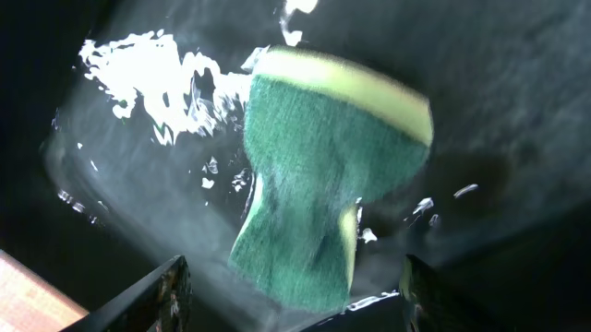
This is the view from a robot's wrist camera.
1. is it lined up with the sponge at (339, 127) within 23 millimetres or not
no
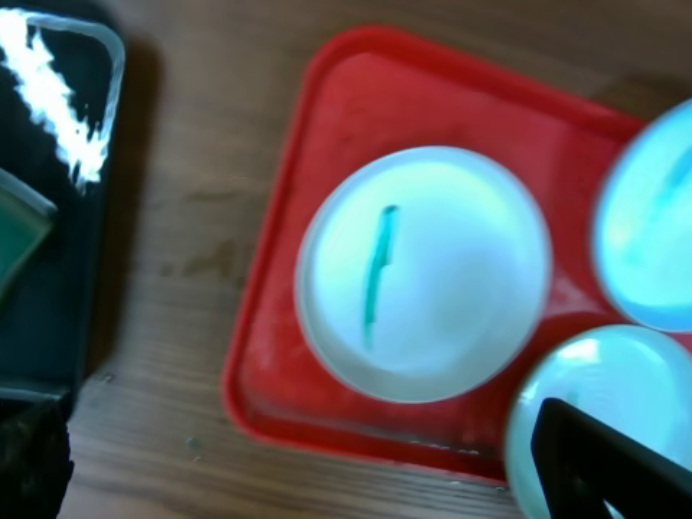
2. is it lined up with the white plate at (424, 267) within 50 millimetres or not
no
